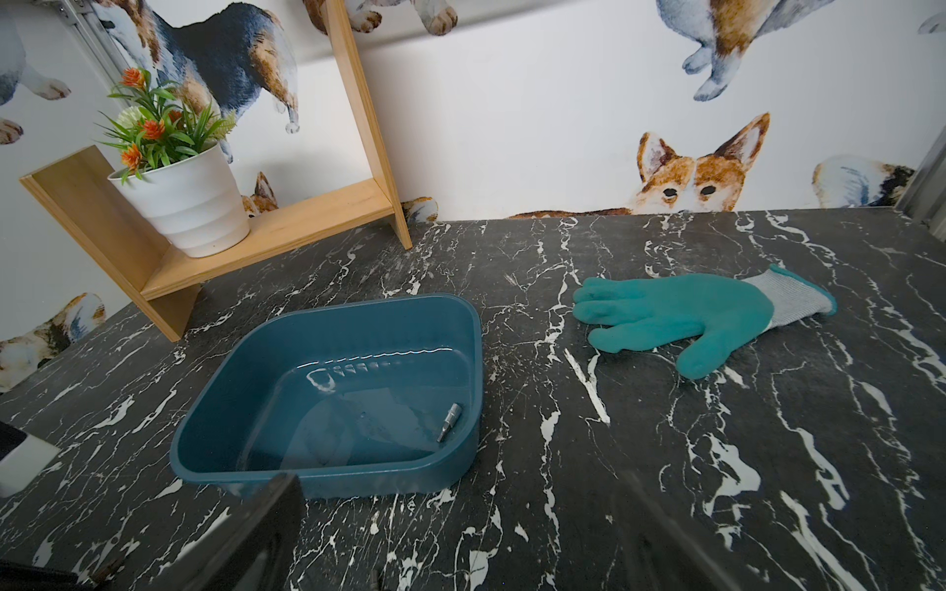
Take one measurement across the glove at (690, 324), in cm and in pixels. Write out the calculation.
Real size ≈ 19.4 cm
Opposite edges: (590, 332), (803, 317)
Size in the image = √((803 − 590)² + (332 − 317)²) = 214 px
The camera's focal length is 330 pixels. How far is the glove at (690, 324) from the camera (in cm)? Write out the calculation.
Depth = focal length × real size ÷ size in the image = 330 × 19.4 ÷ 214 = 29.9 cm
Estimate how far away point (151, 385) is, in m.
0.41
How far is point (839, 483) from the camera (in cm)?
21.6
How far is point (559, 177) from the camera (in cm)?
53.5
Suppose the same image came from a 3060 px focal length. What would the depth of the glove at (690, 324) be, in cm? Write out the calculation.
Depth = focal length × real size ÷ size in the image = 3060 × 19.4 ÷ 214 = 277.4 cm
